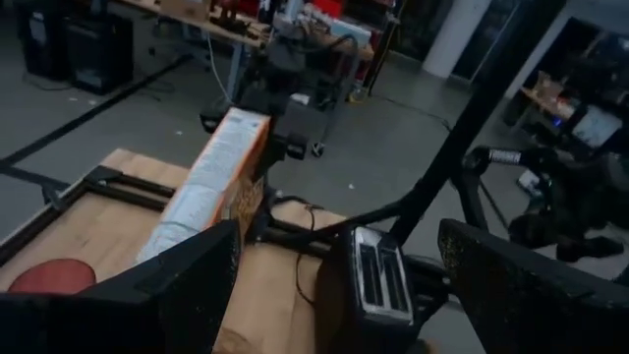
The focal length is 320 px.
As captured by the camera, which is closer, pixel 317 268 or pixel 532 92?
pixel 317 268

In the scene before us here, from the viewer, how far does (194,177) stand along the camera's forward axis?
1.189 feet

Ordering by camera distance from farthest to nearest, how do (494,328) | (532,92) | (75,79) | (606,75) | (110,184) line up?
(532,92), (606,75), (75,79), (110,184), (494,328)

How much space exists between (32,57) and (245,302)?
3.07 metres

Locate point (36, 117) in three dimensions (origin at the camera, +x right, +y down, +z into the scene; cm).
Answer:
(-191.3, -42.7, 215.3)

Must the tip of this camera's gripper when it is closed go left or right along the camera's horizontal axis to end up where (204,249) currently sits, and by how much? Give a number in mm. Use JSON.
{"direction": "left", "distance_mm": 38}

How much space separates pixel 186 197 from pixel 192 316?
0.29 metres

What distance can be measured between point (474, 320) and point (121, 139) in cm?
262.9

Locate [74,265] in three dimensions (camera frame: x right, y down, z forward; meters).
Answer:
(-0.339, 0.120, 0.440)

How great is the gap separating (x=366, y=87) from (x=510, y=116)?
268.5 cm

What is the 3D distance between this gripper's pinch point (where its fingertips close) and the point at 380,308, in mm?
464

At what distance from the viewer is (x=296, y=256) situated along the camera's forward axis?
789 millimetres

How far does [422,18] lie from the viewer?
18.105 feet

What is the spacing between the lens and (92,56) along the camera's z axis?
8.072ft

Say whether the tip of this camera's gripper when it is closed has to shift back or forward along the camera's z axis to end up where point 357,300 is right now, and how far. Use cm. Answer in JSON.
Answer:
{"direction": "forward", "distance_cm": 41.5}

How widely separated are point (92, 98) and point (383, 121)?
3.11 metres

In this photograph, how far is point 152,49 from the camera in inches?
142.36

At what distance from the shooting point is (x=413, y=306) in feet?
1.79

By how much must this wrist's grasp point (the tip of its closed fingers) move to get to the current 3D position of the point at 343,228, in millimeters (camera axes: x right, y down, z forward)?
(47, 84, 567)

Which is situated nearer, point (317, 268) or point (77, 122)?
point (317, 268)

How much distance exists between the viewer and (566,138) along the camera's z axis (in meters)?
3.54

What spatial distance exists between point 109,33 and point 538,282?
3.13m

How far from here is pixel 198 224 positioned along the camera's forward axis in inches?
12.75

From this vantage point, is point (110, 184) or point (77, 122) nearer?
point (110, 184)

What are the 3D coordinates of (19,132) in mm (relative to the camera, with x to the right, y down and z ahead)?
(-1882, -302, 1993)

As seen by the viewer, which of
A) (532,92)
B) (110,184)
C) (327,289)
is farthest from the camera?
(532,92)

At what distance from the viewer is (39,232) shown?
24.62 inches
